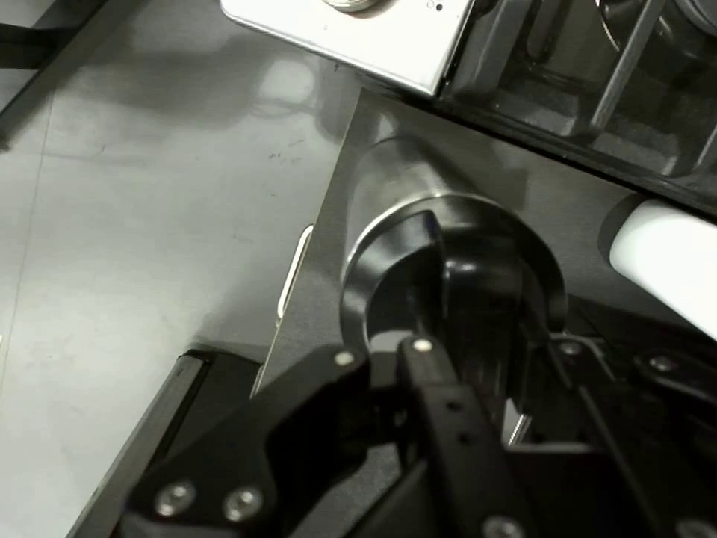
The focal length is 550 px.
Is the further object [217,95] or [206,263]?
[206,263]

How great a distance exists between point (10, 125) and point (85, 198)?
216 mm

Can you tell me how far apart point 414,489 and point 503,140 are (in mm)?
341

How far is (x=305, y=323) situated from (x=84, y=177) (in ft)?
3.561

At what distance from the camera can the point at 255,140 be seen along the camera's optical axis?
125.9cm

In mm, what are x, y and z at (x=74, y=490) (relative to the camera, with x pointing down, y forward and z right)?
(628, 1572, -804)

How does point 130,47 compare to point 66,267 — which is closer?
point 130,47

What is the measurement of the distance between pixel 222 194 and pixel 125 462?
61.5 cm

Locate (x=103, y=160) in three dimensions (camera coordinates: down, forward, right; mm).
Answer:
(-250, 1275, -586)

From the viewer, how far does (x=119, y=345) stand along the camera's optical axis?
4.657 ft

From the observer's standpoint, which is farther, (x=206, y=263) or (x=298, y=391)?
(x=206, y=263)

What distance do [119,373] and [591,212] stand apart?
4.451 feet

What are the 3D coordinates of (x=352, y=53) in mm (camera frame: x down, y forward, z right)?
(-116, 295, -3)

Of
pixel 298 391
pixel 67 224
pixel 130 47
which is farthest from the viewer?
pixel 67 224

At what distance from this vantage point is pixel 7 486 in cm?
156.9

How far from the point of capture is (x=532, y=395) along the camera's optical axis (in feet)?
0.444

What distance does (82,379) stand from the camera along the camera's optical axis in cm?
145.2

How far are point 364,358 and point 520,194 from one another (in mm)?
295

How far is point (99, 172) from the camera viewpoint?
1.284m

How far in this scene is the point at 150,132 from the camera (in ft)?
4.126

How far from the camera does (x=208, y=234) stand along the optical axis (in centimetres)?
132.3

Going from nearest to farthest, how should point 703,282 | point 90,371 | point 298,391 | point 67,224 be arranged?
point 298,391 < point 703,282 < point 67,224 < point 90,371

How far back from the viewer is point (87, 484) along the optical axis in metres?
1.565
